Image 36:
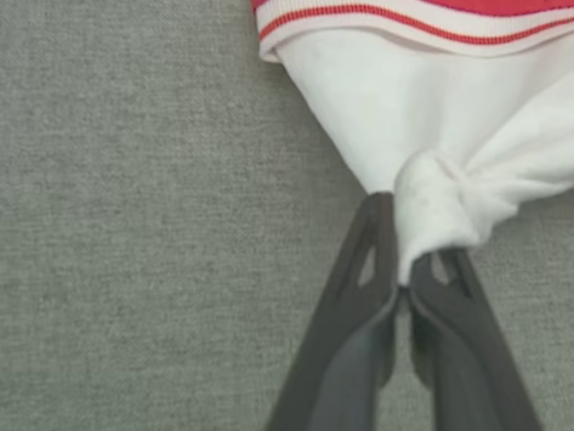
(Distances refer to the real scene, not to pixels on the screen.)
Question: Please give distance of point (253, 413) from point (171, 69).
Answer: 9.5 cm.

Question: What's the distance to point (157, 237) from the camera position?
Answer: 15.9 cm.

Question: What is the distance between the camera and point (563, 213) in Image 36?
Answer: 16.7 cm.

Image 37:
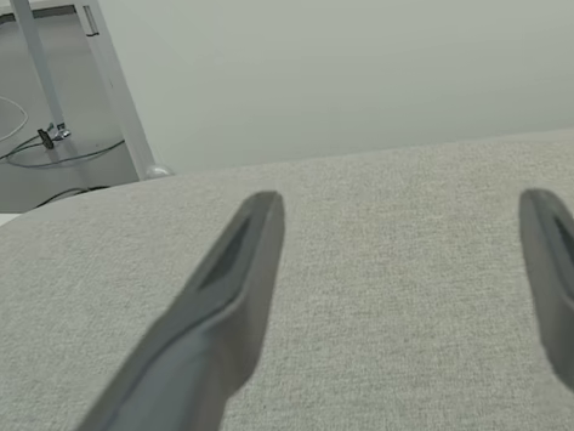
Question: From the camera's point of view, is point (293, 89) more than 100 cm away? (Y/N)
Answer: N.

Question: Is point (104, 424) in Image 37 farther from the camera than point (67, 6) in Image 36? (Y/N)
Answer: N.

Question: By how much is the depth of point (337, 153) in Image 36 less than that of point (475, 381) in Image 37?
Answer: 8.7 cm.

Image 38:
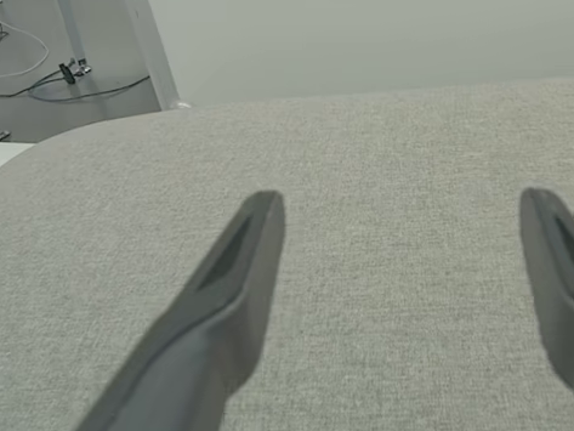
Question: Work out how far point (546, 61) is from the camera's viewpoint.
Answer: 63.4 cm.

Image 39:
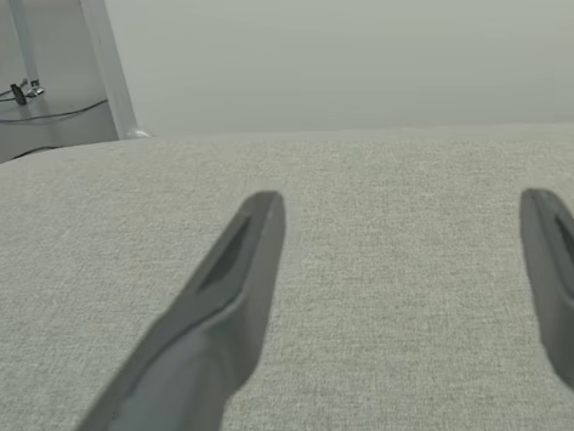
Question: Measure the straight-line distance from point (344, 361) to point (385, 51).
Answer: 48.6 cm.

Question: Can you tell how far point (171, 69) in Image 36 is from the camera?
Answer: 17.0 cm.

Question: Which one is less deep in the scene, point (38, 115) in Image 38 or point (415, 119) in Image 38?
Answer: Point (415, 119) in Image 38.

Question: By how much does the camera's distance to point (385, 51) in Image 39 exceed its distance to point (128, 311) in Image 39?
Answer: 34.9 cm.

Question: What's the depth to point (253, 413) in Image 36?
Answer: 15.2 cm.

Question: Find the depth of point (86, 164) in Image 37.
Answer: 154.5 cm.

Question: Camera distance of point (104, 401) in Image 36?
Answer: 15.0 cm.

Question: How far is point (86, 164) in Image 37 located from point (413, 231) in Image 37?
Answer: 132.7 cm.

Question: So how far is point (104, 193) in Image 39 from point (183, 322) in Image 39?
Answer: 37.2 cm.

